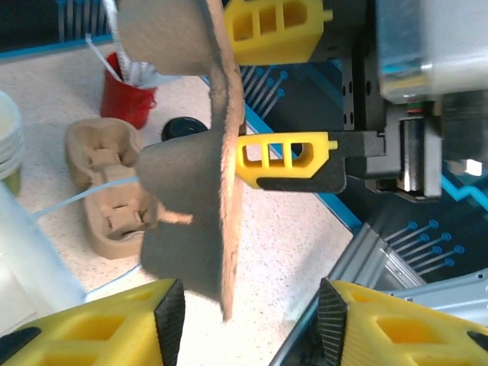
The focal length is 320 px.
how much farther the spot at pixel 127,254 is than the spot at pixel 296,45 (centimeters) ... 30.0
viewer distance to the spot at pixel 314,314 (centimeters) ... 56.9
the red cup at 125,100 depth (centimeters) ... 55.4
